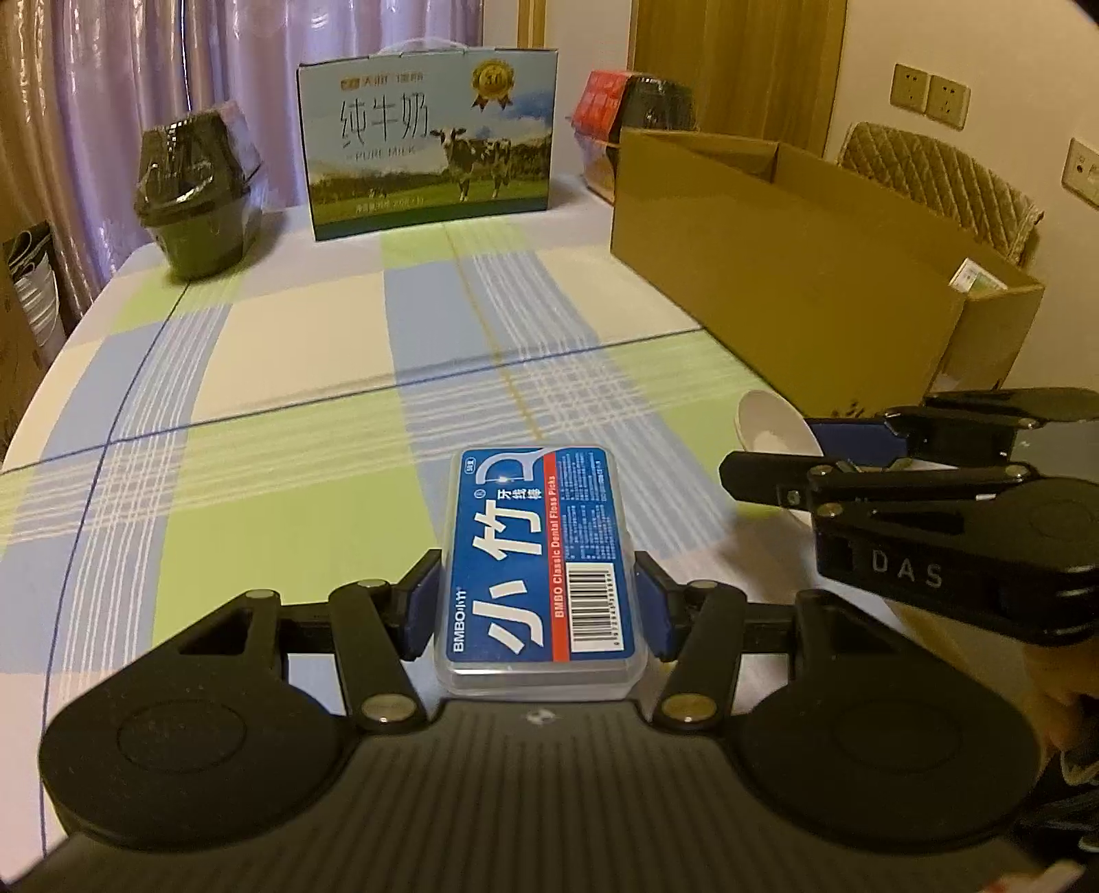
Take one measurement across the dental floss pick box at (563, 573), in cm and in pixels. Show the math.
Real size: about 5.2 cm
Opposite edges: (442, 573), (634, 573)
Size in the image = 634 - 442 = 192 px
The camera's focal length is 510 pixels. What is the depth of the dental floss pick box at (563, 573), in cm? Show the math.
Distance = focal length * real size / size in the image = 510 * 5.2 / 192 = 13.8 cm
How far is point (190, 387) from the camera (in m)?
0.31
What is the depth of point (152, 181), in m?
0.34
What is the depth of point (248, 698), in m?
0.06
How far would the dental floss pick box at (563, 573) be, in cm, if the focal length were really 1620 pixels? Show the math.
Distance = focal length * real size / size in the image = 1620 * 5.2 / 192 = 43.9 cm
